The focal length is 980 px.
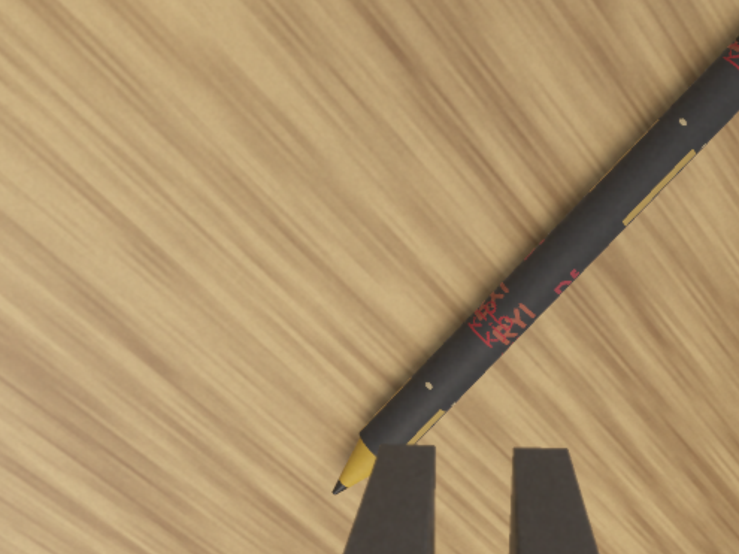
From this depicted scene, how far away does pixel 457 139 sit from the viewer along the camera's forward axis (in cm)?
19.6

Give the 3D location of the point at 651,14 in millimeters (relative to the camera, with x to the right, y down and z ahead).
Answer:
(57, -53, 193)

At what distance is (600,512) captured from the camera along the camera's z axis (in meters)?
0.243

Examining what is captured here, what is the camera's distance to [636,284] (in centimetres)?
21.8

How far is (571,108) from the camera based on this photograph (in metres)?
0.198

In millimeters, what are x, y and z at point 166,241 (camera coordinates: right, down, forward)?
(-39, -7, 194)

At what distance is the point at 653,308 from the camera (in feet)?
0.726

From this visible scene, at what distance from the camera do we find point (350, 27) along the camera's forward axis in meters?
0.184

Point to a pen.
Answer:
[587, 229]

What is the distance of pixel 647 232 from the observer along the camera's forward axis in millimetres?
213

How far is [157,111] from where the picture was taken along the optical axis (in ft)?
0.604
